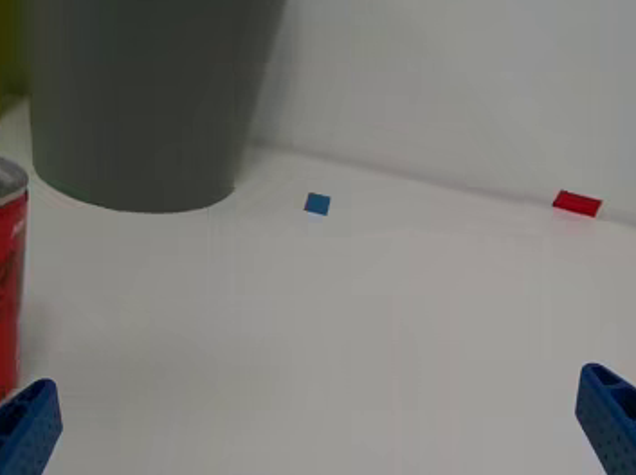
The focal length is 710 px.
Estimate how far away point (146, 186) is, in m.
0.492
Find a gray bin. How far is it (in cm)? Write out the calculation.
Location: (150, 33)
Opposite edges: (25, 13), (264, 65)
Apparent span = √((264 − 25)² + (65 − 13)²) = 245 px
Real span ≈ 16.3 cm
Depth = focal length × real span / apparent span = 710 × 16.3 / 245 = 47.2 cm
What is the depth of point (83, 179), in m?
0.489
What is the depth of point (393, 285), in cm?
48.2
